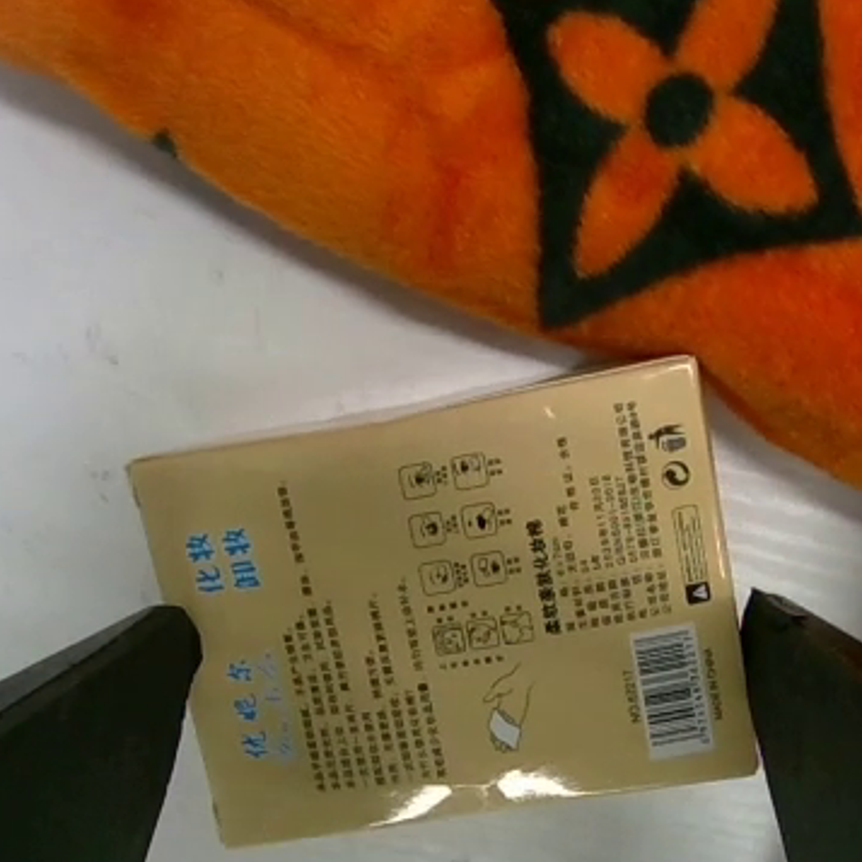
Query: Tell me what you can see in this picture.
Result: A gold-coloured box printed with Chinese text and a barcode sits between two dark gripper fingers on a whitish surface, with a fuzzy orange fabric bearing a dark green and orange flower pattern above it.
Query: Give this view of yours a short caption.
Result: Gold box between gripper fingers
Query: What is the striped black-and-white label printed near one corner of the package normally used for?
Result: It is a barcode, scanned to identify the product.
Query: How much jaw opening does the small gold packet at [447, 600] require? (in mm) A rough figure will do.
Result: 80 mm.
